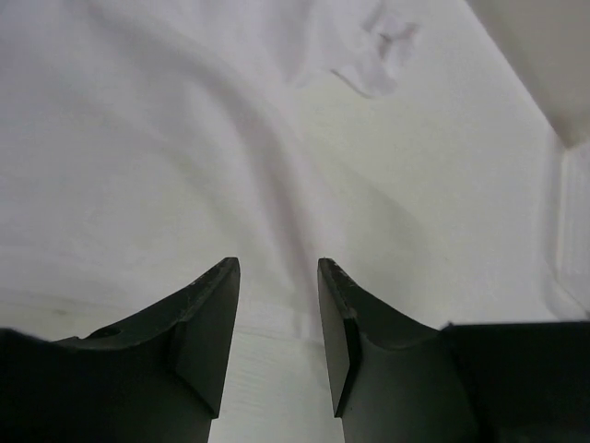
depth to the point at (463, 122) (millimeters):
480
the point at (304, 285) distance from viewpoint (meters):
0.296
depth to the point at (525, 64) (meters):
0.592
